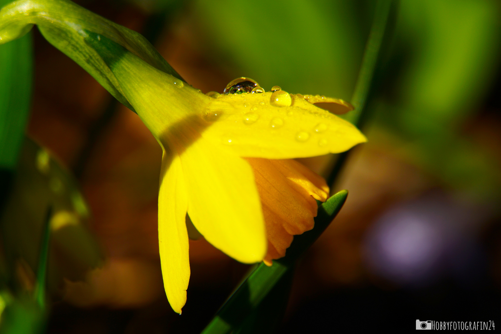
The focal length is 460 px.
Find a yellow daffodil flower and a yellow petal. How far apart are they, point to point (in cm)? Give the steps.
Yellow daffodil flower: at (224, 165), depth ≈ 6.2 cm
Yellow petal: at (278, 126), depth ≈ 6.2 cm
Offset in the image plane ≈ 0.9 cm
Depth offset = 6.2 - 6.2 = 0.0 cm
Straight-line distance = √(offset in the image plane² + depth offset²) = √(0.9² + 0.0²) = 0.9 cm
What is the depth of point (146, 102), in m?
0.07
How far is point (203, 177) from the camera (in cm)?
6.3
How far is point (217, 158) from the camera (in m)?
0.06
